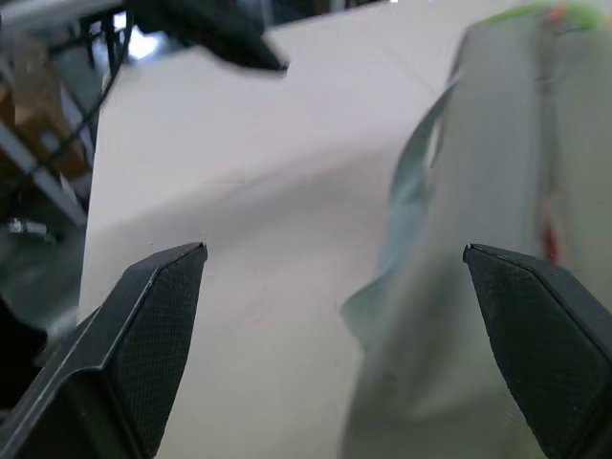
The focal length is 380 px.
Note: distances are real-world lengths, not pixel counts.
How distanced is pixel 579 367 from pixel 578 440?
0.040ft

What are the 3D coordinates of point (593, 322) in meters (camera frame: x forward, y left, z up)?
(0.062, -0.049, -0.016)

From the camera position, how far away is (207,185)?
379 mm

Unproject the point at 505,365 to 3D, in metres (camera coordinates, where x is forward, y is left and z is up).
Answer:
(0.083, -0.045, -0.030)

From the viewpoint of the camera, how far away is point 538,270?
76mm

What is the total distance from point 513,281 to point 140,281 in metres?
0.077

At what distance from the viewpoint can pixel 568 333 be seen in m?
0.064

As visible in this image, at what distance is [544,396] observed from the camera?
0.232 feet

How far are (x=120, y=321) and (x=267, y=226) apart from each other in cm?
26.6

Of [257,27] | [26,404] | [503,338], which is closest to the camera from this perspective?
[26,404]

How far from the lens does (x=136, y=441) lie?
0.208 feet

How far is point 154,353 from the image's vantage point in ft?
0.225

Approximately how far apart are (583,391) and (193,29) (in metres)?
0.230

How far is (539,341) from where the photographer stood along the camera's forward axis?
0.072 m

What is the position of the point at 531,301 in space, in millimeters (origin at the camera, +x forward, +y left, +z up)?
(74, -46, -14)

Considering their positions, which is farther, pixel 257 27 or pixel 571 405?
pixel 257 27

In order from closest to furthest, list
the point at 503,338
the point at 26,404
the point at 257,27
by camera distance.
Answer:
the point at 26,404, the point at 503,338, the point at 257,27

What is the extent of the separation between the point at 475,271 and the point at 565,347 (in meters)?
0.035

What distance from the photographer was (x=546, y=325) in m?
0.070

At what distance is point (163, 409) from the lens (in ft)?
0.237

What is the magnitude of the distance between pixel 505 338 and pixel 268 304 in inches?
7.74

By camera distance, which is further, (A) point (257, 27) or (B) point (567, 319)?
(A) point (257, 27)

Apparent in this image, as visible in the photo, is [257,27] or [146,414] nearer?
[146,414]
